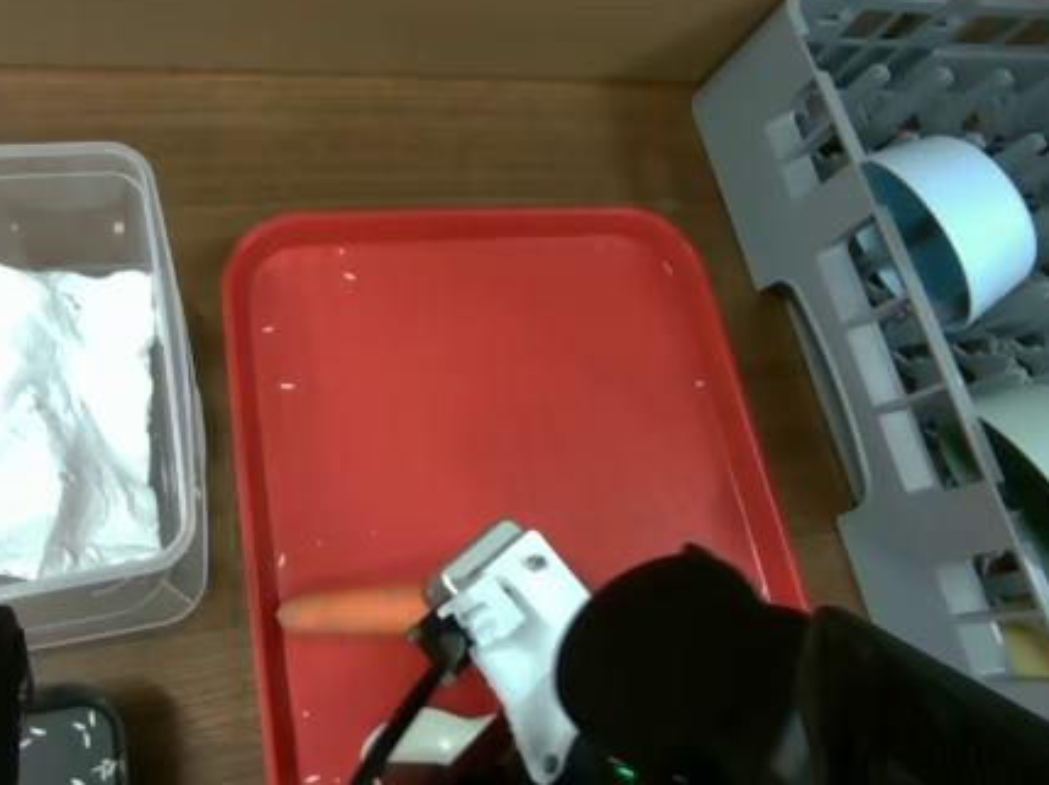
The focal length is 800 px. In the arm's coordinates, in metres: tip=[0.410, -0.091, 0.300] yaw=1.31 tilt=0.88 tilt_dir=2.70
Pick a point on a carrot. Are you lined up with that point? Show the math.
Carrot: at (372, 610)
Spot straight below the gripper: (278, 689)
Gap right in the image ≈ 0.041 m
Gap up in the image ≈ 0.036 m
Image right, in the arm's axes = (cos(yaw), sin(yaw)) = (cos(1.31), sin(1.31)) = (0.258, 0.966)
Image up, in the arm's axes = (-sin(yaw), cos(yaw)) = (-0.966, 0.258)
Move = gap right · image right + gap up · image up = 0.041 · (0.258, 0.966) + 0.036 · (-0.966, 0.258) = (-0.024, 0.049) m
Target = tip + move = (0.410, -0.091) + (-0.024, 0.049) = (0.386, -0.042) m
Distance to move = √((-0.024)² + 0.049²) = 0.055 m
Lined up (within 0.02 m)? 0.055 ≥ 0.02, so no
